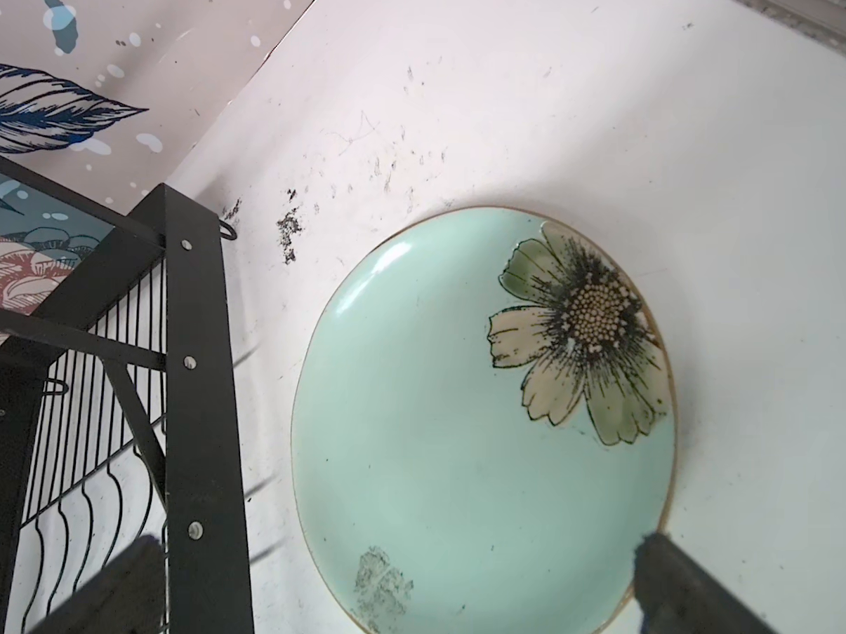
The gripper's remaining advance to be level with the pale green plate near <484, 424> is 11.2 cm.
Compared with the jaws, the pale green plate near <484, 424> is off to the right.
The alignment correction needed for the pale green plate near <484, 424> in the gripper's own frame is 4.2 cm right and 6.9 cm down.
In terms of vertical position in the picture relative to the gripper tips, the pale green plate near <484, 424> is further up.
